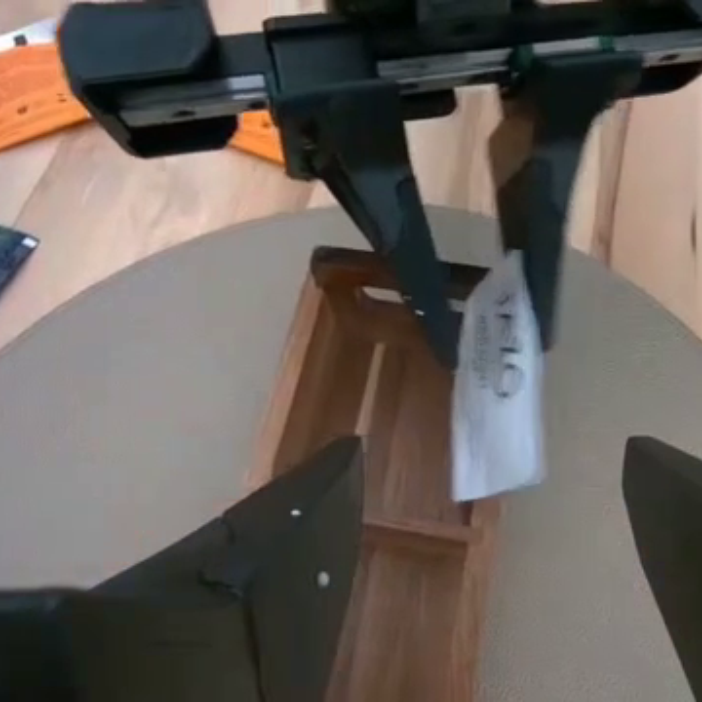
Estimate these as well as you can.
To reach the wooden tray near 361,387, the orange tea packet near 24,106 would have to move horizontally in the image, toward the right.
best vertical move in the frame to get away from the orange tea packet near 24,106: down
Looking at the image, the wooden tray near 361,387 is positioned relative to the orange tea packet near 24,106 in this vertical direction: down.
